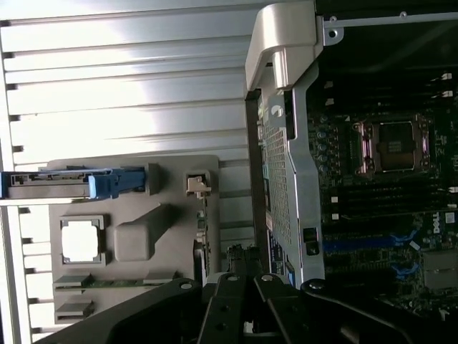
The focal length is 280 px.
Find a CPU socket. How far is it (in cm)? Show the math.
Position in the image: (395, 146)
Edges: (360, 148), (428, 141)
Span in the image = sqrt((428 - 360)^2 + (148 - 141)^2) = 68 px
Real span: about 8.5 cm
Distance = focal length * real span / span in the image = 280 * 8.5 / 68 = 35.0 cm
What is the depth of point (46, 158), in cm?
36.6
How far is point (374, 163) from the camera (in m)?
0.34
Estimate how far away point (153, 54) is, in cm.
36.1
